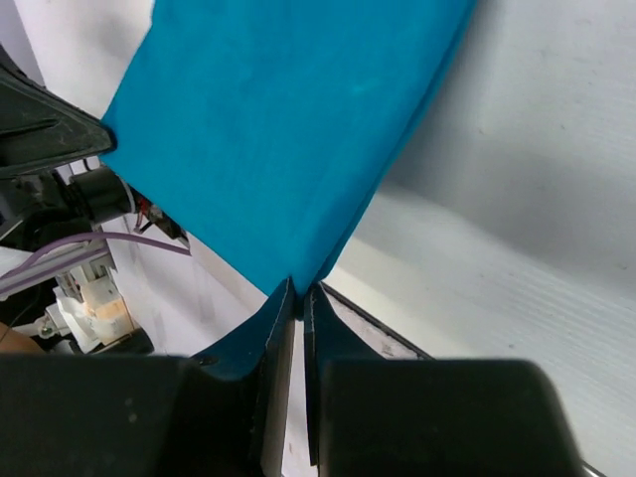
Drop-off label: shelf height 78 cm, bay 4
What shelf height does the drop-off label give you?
78 cm

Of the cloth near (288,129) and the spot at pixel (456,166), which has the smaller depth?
spot at pixel (456,166)

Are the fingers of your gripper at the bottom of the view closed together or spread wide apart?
Closed together

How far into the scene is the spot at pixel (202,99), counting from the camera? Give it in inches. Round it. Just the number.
9

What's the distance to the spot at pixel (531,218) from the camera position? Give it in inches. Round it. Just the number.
6

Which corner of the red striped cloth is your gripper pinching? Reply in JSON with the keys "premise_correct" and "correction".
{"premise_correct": false, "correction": "The cloth in the gripper is plain blue, not red and striped."}

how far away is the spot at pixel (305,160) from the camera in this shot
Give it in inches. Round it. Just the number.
7

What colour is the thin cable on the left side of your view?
The thin cable on the left is purple.

